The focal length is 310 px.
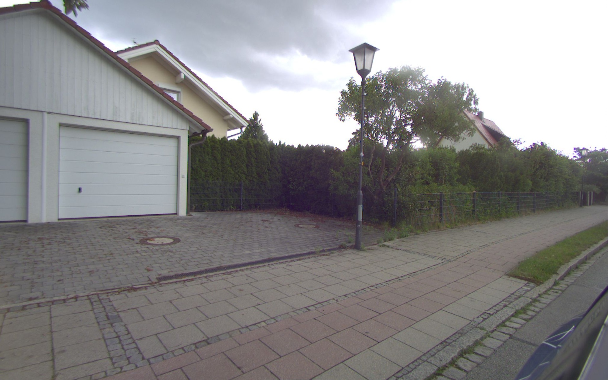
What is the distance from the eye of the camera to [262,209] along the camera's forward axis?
12.7 metres

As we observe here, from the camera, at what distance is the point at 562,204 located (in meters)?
19.5

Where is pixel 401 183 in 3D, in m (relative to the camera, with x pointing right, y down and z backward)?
(3.41, -0.10, -10.60)

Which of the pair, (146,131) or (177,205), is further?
(177,205)

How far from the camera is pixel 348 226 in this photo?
9.04 m

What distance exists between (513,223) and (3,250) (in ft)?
45.1

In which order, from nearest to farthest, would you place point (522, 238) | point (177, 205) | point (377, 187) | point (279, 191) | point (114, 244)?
point (114, 244), point (522, 238), point (177, 205), point (377, 187), point (279, 191)

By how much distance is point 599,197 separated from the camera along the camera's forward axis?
27.8 metres

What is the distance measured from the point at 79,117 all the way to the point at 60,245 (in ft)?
11.9

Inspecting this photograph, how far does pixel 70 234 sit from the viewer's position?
628 centimetres

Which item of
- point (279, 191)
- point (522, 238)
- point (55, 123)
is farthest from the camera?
point (279, 191)

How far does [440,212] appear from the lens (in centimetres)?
999

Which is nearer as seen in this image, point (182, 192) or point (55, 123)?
point (55, 123)

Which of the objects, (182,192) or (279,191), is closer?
(182,192)

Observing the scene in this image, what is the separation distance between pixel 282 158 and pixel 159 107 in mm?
5871

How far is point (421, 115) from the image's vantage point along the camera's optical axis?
8.16 metres

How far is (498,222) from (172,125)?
37.4 feet

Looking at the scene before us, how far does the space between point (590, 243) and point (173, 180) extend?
11.0 metres

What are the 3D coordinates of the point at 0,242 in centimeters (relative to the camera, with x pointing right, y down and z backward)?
(-522, 94, -547)

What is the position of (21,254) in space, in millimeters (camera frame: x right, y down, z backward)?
(-4383, 1022, -4939)

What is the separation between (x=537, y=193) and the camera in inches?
729

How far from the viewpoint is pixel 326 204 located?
1175 cm

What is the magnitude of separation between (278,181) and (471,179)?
8.61m
